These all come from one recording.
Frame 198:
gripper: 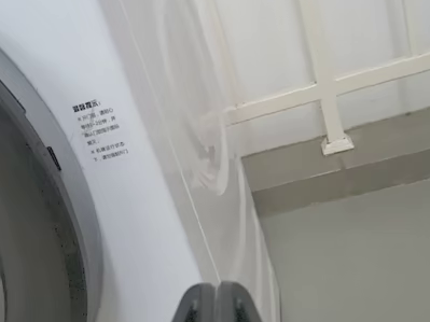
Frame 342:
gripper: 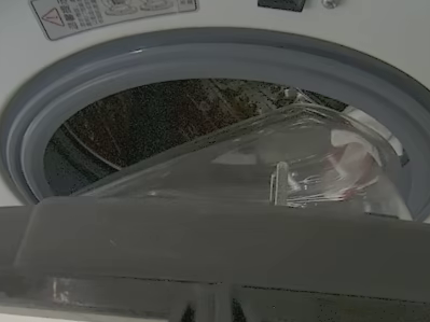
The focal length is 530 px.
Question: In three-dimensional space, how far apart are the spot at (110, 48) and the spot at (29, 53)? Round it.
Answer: ~5cm

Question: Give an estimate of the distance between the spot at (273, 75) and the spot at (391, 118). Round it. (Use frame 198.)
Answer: The distance is about 34cm.

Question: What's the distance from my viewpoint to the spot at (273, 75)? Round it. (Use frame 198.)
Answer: Estimated at 145cm.

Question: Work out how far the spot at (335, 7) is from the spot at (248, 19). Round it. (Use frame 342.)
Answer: Best guess: 4cm.

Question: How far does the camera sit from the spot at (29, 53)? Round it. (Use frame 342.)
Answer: Estimated at 30cm.

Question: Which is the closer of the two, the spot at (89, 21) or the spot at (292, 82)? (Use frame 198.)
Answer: The spot at (89, 21), it seems.

